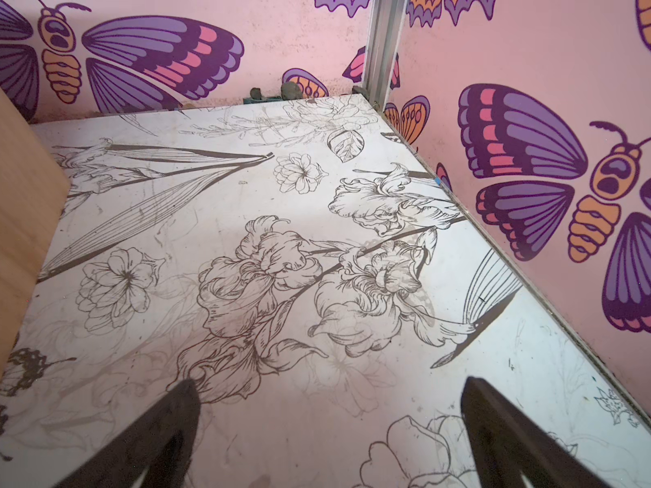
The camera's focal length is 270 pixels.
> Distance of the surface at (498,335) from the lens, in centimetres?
about 18.9 centimetres
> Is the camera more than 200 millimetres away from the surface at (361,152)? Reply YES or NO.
YES
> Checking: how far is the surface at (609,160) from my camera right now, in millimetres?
about 190 millimetres
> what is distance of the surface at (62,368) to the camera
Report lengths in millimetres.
about 167 millimetres
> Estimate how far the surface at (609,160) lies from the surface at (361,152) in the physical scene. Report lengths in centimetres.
about 21.0 centimetres
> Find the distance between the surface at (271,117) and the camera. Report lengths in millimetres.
about 354 millimetres
